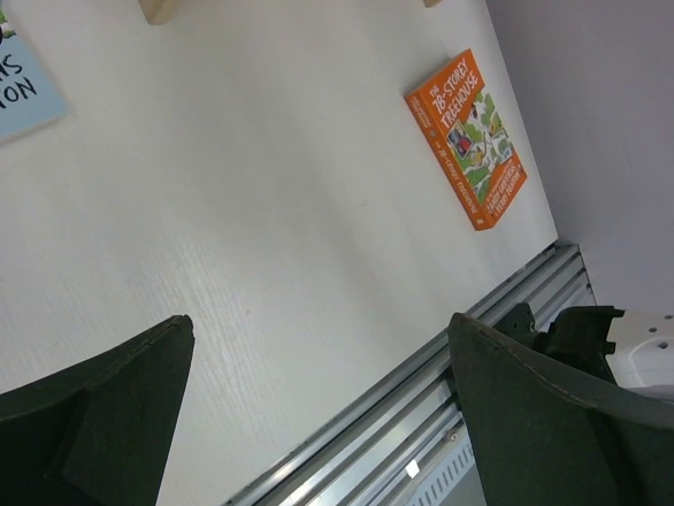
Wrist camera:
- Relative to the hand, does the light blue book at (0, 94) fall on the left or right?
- left
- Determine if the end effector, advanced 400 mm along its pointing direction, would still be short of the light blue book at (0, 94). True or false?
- false
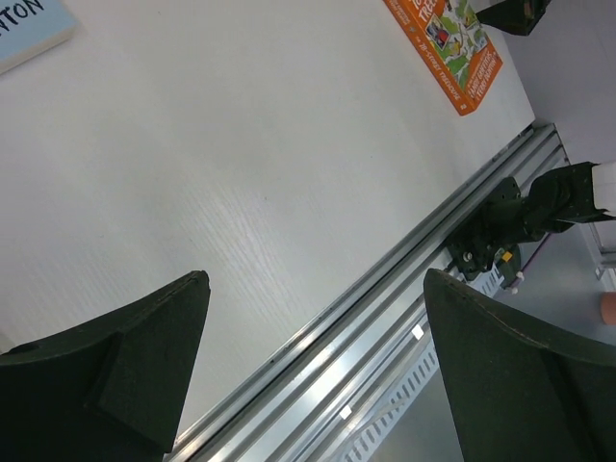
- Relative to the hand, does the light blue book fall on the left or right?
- left
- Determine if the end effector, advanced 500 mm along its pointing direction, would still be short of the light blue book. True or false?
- false
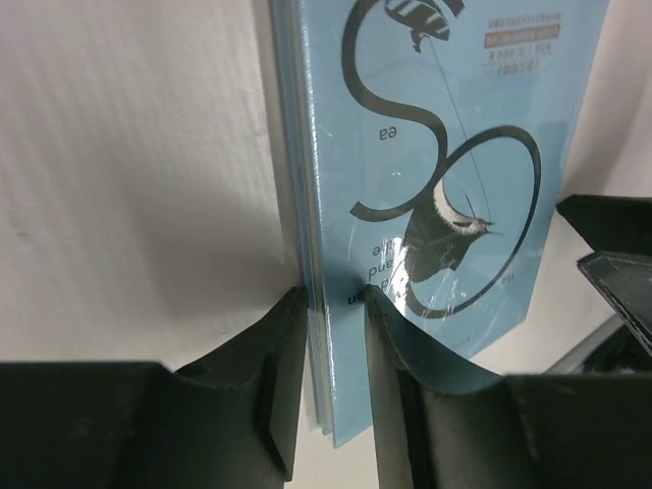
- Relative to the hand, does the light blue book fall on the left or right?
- right
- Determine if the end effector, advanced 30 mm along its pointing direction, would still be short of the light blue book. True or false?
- true
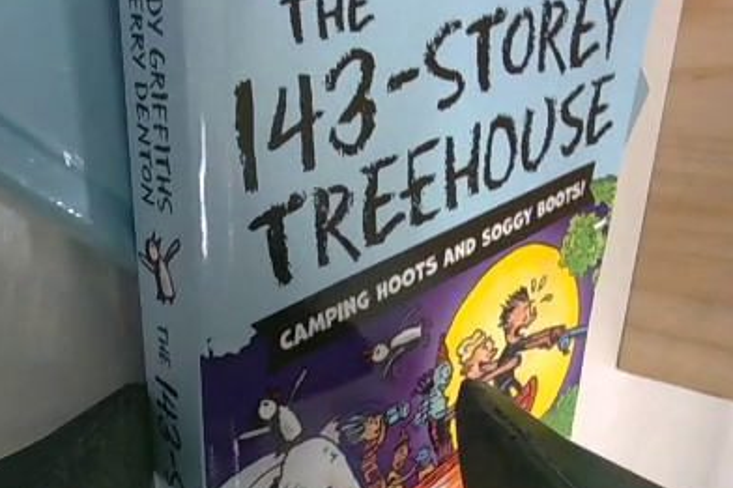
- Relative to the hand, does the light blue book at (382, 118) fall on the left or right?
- right
